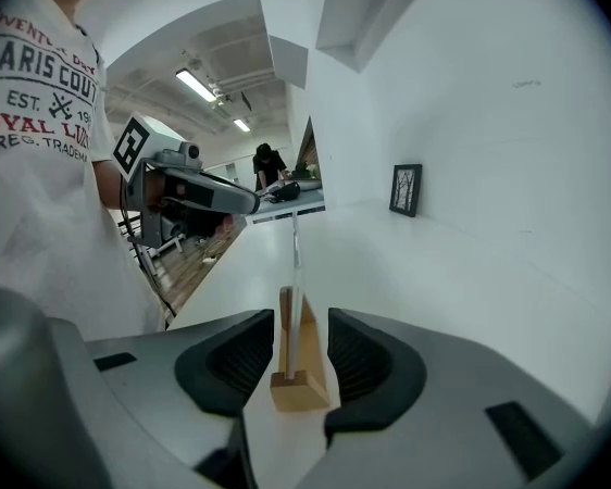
nearer to lens (pixel <304, 187> / pixel <225, 90>):
Pixel <304, 187>
extra camera distance pixel <235, 175> compared to pixel <160, 279>:
7.6 ft
pixel <249, 139> distance from viewpoint:
12.9 ft
